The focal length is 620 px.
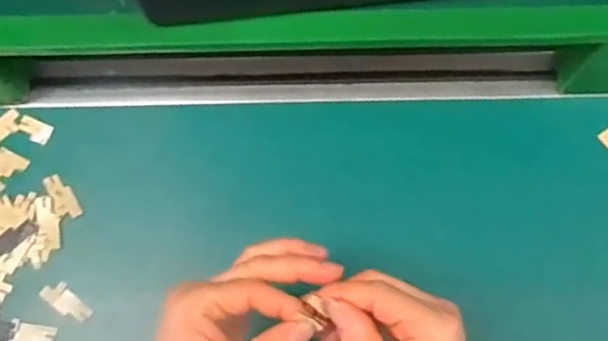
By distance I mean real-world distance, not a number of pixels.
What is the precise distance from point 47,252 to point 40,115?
0.360ft

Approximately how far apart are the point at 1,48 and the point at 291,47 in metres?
0.193

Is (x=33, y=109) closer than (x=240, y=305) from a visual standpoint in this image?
No

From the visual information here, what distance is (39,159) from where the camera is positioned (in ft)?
1.633

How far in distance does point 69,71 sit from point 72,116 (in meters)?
0.037

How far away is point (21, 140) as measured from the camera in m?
0.499

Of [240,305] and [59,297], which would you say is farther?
[59,297]

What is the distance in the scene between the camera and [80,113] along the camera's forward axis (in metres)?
0.506

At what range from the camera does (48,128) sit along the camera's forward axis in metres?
0.504

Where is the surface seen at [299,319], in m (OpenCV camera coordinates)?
(-0.002, 0.078, 0.327)

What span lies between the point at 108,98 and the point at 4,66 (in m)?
0.078

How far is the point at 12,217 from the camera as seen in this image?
0.482 m

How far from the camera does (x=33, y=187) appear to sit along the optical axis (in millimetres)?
490

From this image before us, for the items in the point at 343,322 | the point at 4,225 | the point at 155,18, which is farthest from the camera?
the point at 4,225

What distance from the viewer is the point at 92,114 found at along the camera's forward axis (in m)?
0.508

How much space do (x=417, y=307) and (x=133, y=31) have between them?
250 millimetres

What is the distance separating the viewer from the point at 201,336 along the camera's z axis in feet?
1.081

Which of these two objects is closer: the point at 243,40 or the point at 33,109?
the point at 243,40

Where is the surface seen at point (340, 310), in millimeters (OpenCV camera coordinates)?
(19, 74, 329)

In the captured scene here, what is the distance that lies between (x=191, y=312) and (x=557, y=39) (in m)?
0.291

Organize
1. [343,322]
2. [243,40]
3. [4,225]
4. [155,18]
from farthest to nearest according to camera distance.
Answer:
[4,225] → [243,40] → [155,18] → [343,322]

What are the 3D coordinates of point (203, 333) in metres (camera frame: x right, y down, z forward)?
(-0.052, 0.085, 0.330)

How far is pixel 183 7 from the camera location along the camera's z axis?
0.383 meters
